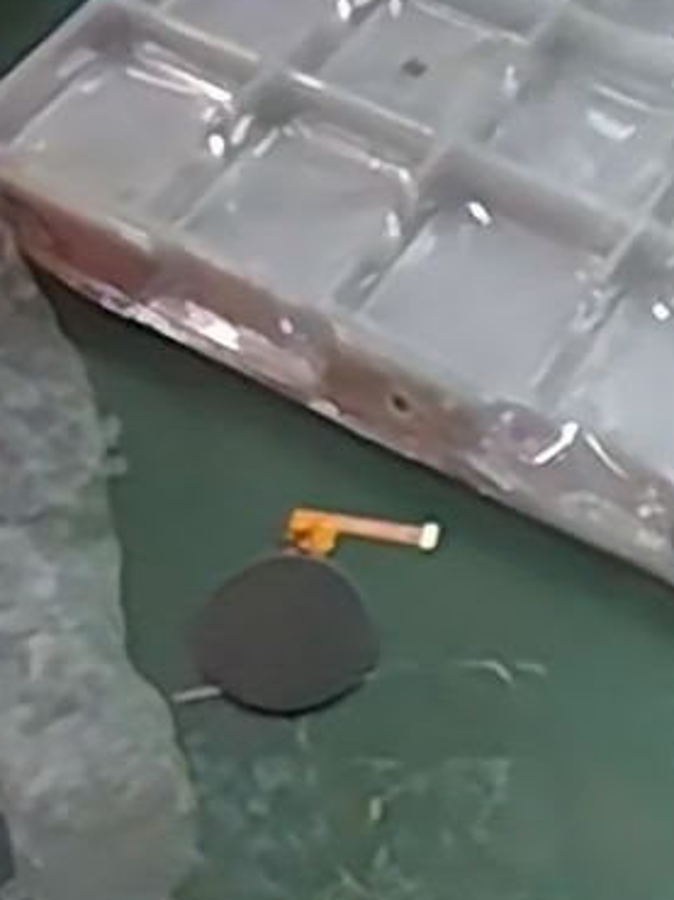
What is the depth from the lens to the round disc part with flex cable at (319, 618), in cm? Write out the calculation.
Opposite edges: (352, 515), (248, 710)
True size across the view: about 5.4 cm
Apparent size = sqrt((352 - 248)^2 + (710 - 515)^2) = 221 px
Focal length: about 1750 px
Distance = focal length * true size / apparent size = 1750 * 5.4 / 221 = 42.8 cm
